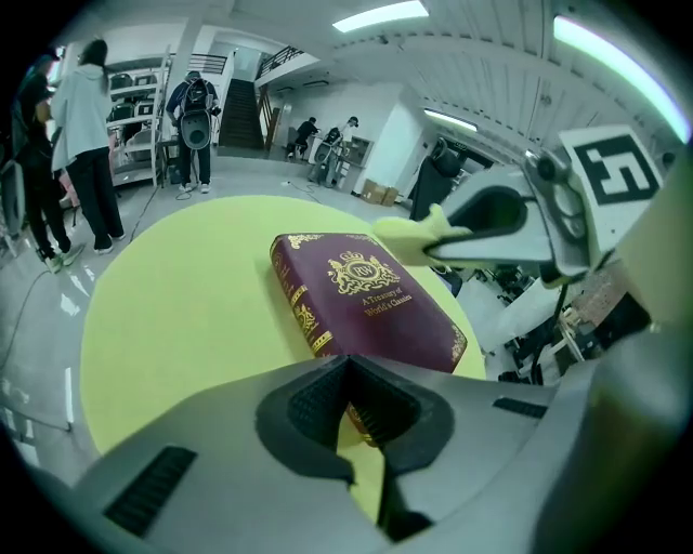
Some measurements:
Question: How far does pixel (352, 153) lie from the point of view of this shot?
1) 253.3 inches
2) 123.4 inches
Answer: 2)

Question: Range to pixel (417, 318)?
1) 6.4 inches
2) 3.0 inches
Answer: 1)

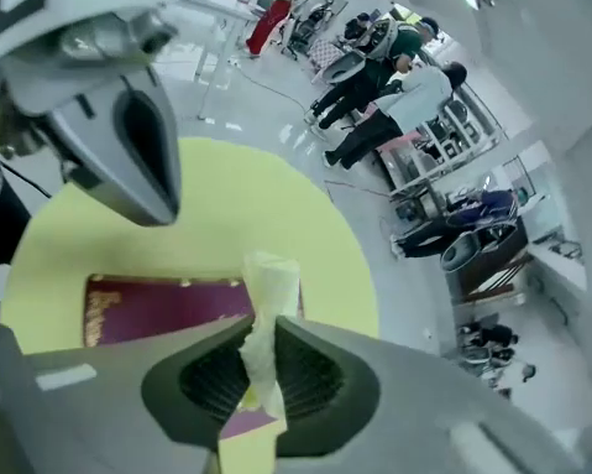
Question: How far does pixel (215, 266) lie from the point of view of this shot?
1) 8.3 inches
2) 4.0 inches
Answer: 1)

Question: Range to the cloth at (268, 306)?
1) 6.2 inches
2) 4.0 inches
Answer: 2)

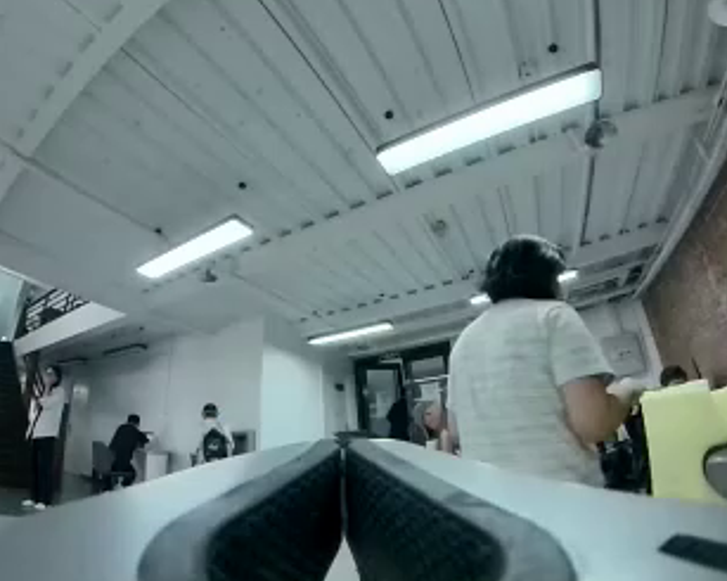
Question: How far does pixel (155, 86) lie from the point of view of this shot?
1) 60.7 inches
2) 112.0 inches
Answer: 1)

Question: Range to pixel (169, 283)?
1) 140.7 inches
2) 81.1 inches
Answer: 1)

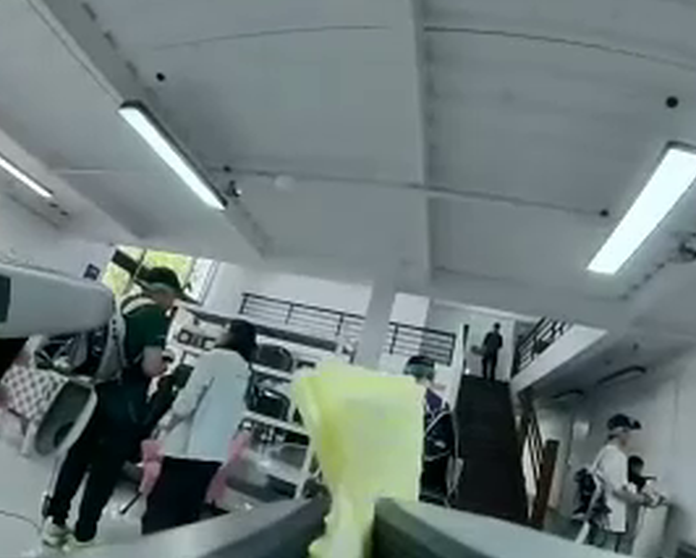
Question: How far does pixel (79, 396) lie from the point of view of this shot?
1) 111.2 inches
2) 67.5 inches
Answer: 2)

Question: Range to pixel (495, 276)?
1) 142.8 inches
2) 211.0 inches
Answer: 1)

